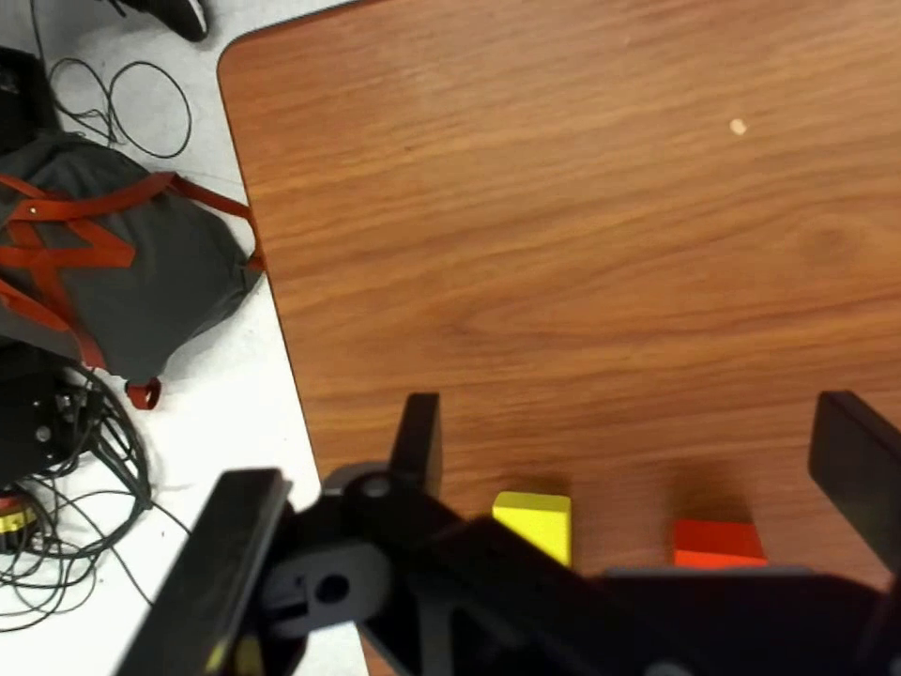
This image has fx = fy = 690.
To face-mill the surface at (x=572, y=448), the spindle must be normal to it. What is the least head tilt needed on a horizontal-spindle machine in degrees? 90 degrees
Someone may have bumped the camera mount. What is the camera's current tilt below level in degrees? 69 degrees
